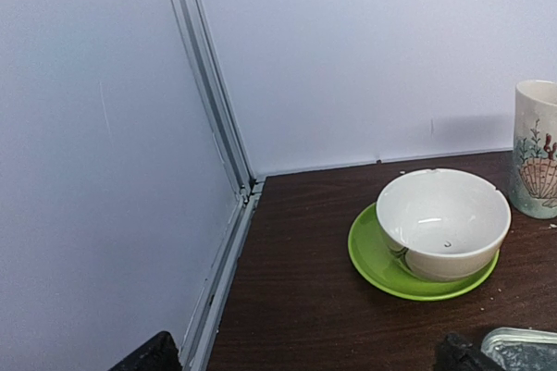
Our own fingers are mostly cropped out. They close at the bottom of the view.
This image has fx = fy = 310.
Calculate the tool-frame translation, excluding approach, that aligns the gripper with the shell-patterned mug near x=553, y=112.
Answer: 22.7cm to the right, then 6.5cm up.
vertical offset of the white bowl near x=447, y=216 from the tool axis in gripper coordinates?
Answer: 5.3cm down.
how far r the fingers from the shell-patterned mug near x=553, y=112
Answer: 28.9cm.
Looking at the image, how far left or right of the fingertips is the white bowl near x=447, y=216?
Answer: 14.1cm to the right.
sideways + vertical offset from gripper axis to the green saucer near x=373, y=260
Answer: 6.3cm to the right, then 8.8cm down.
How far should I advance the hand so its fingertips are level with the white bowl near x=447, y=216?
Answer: 19.2cm.
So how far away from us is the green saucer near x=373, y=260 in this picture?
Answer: 28.4cm.
